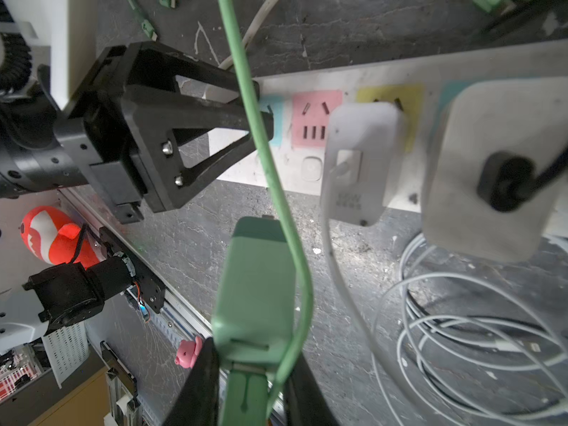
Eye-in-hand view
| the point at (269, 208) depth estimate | 24.1 centimetres |
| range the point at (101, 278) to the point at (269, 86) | 40.5 centimetres |
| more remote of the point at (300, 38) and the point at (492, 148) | the point at (300, 38) |
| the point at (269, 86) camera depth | 17.4 centimetres |
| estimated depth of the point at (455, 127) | 8.9 centimetres |
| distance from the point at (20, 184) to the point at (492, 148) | 22.6 centimetres |
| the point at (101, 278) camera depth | 36.9 centimetres |
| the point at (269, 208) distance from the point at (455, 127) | 17.0 centimetres |
